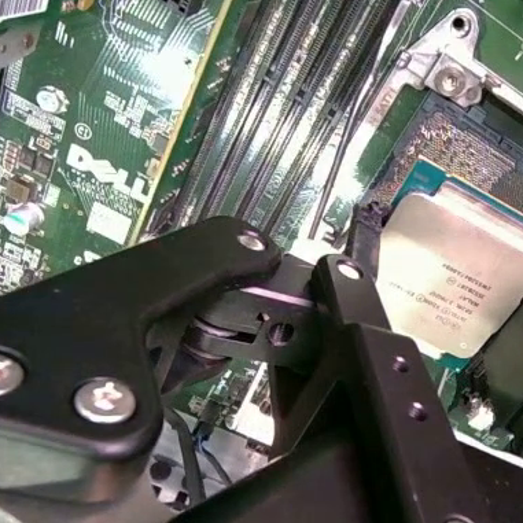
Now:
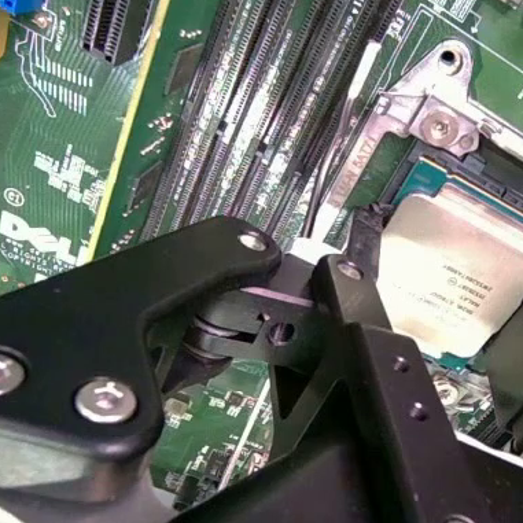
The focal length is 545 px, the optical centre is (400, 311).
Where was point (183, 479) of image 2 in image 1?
[205, 403]
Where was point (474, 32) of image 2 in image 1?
[481, 2]
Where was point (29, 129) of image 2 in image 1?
[103, 71]
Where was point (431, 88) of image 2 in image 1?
[444, 47]
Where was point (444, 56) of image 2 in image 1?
[455, 22]
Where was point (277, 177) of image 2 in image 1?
[312, 119]
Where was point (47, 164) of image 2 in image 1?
[115, 102]
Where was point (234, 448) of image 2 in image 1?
[254, 373]
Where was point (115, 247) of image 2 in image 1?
[176, 171]
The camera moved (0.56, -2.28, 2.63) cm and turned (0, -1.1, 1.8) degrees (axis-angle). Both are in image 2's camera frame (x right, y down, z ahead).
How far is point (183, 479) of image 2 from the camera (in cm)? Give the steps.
Same point in image 1: (205, 403)
Lens distortion: small
Corrected for the turn = (205, 403) rotated by (0, 1.1, -1.8) degrees = (220, 408)
Shift in y = 408 - 479 = -71 px
Pixels from centre = 408 - 311 = 97 px
Depth = (focal length * move down - pixels from centre * move ahead) / shift = (545 * (-2.28) - 97 * 2.63) / (-71) = (-1242.6 - 255.11) / (-71) = -1497.71 / (-71) = 21.1 cm
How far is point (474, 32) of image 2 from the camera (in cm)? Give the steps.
Same point in image 1: (481, 2)
Lens distortion: small
Corrected for the turn = (481, 2) rotated by (0, 1.1, -1.8) degrees = (482, -1)
Shift in y = -1 - 32 = -33 px
Pixels from centre = -1 - 311 = -312 px
Depth = (focal length * move down - pixels from centre * move ahead) / shift = (545 * (-2.28) - (-312) * 2.63) / (-33) = (-1242.6 - (-820.56)) / (-33) = -422.04 / (-33) = 12.8 cm
